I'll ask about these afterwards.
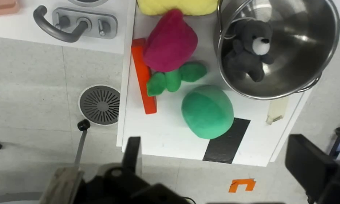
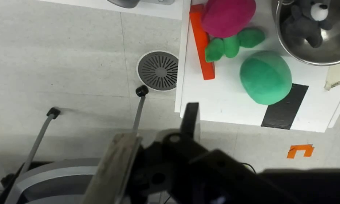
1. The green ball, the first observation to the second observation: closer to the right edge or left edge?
right edge
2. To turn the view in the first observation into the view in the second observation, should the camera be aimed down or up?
down
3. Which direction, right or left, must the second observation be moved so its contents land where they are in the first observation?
left
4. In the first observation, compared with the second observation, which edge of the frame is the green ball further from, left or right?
right
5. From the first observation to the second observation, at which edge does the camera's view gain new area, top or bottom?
bottom
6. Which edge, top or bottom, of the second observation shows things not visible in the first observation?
bottom
